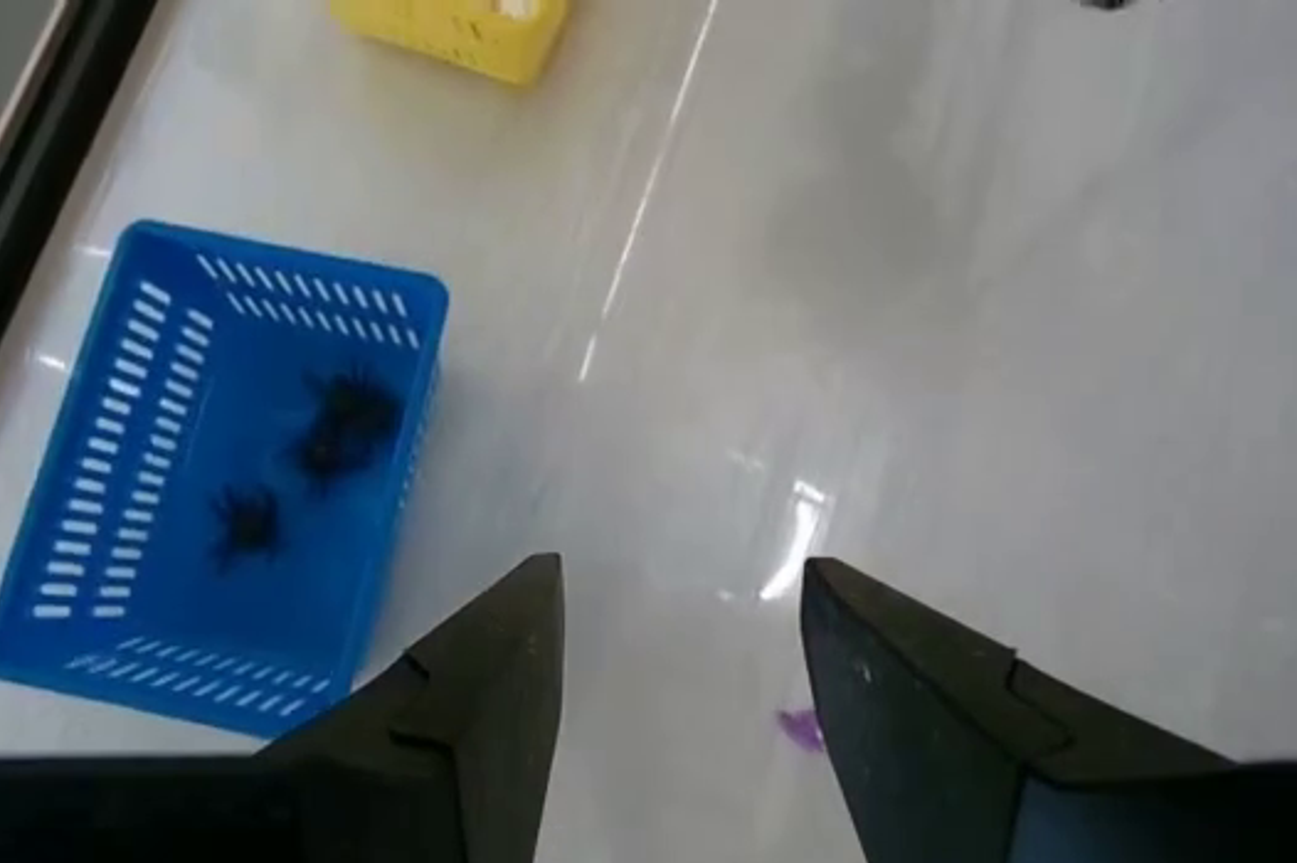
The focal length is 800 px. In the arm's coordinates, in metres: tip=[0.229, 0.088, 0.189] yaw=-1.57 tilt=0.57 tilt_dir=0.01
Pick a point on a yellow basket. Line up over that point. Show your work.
Yellow basket: at (511, 38)
Going straight down, the gripper lands at: (648, 614)
Gap right in the image ~ -0.051 m
Gap up in the image ~ 0.212 m
Image right, in the arm's axes = (cos(yaw), sin(yaw)) = (cos(-1.57), sin(-1.57)) = (0.001, -1.000)
Image up, in the arm's axes = (-sin(yaw), cos(yaw)) = (1.000, 0.001)
Move = gap right * image right + gap up * image up = -0.051 * (0.001, -1.000) + 0.212 * (1.000, 0.001) = (0.212, 0.051) m
Goal = tip + move = (0.229, 0.088) + (0.212, 0.051) = (0.441, 0.139) m
Length of the move = sqrt(0.212**2 + 0.051**2) = 0.218 m
Lined up before moving (within 0.02 m)? 0.218 >= 0.02, so no
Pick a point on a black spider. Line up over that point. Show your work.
Black spider: at (247, 509)
Going straight down, the gripper lands at: (648, 614)
Gap right in the image ~ -0.152 m
Gap up in the image ~ 0.039 m
Image right, in the arm's axes = (cos(yaw), sin(yaw)) = (cos(-1.57), sin(-1.57)) = (0.001, -1.000)
Image up, in the arm's axes = (-sin(yaw), cos(yaw)) = (1.000, 0.001)
Move = gap right * image right + gap up * image up = -0.152 * (0.001, -1.000) + 0.039 * (1.000, 0.001) = (0.039, 0.152) m
Goal = tip + move = (0.229, 0.088) + (0.039, 0.152) = (0.268, 0.240) m
Length of the move = sqrt(0.039**2 + 0.152**2) = 0.157 m
Lined up before moving (within 0.02 m)? 0.157 >= 0.02, so no
